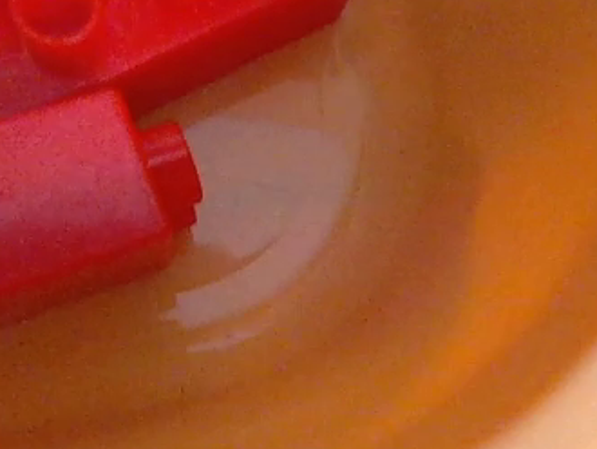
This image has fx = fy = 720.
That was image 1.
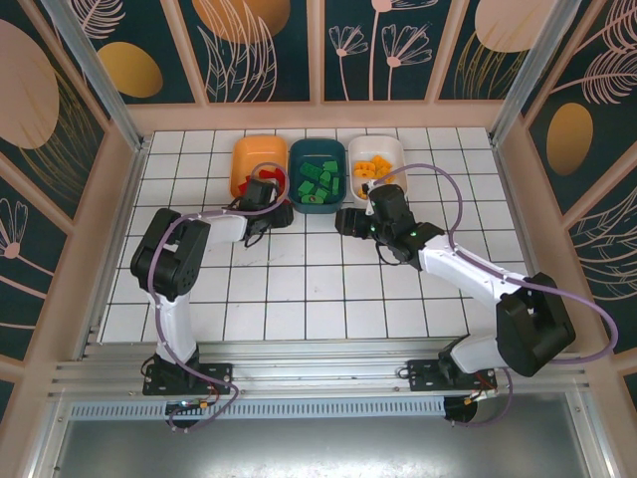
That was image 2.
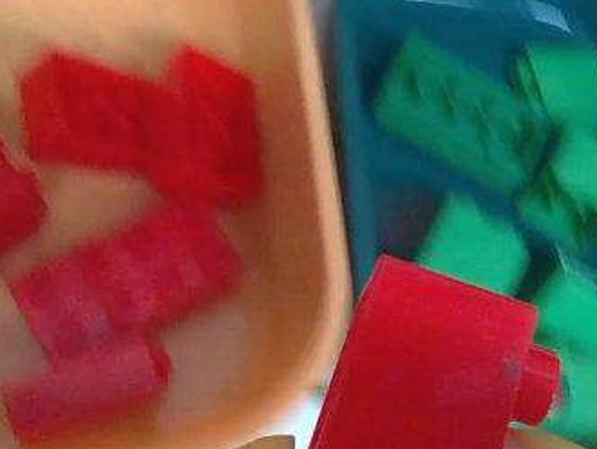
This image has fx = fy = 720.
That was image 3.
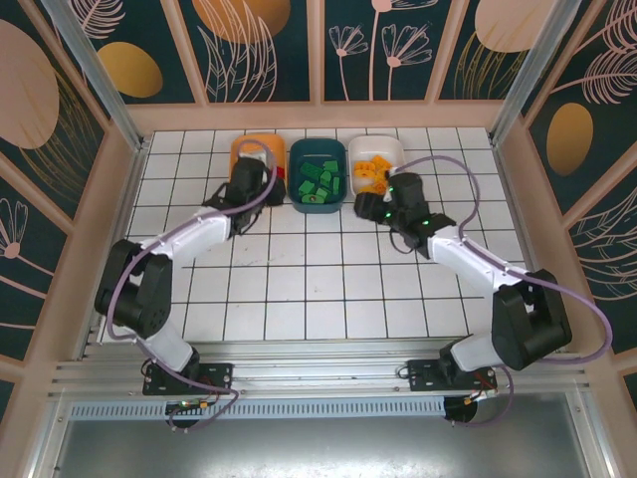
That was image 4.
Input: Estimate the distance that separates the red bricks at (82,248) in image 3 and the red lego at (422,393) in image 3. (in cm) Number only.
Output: 17.1
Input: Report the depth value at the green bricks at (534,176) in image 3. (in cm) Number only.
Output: 27.6
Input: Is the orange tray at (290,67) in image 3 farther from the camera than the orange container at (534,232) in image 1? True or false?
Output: True.
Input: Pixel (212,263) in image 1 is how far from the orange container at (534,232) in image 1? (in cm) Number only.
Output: 5.2
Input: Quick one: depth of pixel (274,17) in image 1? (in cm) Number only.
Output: 9.5
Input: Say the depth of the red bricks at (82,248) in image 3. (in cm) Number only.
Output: 22.7
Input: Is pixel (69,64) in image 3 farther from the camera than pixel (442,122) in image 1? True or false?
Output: True.
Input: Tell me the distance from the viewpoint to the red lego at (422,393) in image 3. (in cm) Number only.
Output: 7.5
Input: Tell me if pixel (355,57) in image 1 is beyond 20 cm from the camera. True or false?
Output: False.
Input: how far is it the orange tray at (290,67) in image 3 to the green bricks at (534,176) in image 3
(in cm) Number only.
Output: 11.2
